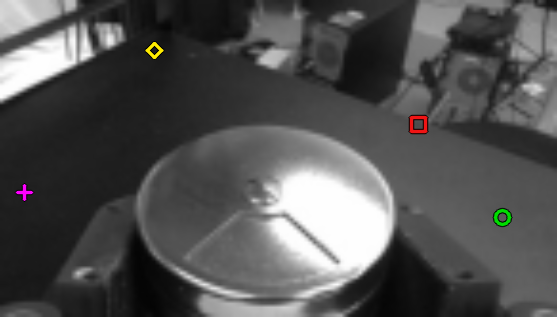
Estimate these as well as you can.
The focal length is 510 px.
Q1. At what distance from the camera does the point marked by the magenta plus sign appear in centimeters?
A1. 21.0 cm

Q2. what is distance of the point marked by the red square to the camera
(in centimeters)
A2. 26.5 cm

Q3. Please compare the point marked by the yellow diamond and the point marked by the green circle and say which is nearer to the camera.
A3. The point marked by the green circle

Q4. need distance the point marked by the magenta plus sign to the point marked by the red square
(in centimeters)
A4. 19.0 cm

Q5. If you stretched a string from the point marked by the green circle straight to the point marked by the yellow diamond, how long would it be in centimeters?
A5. 21.8 cm

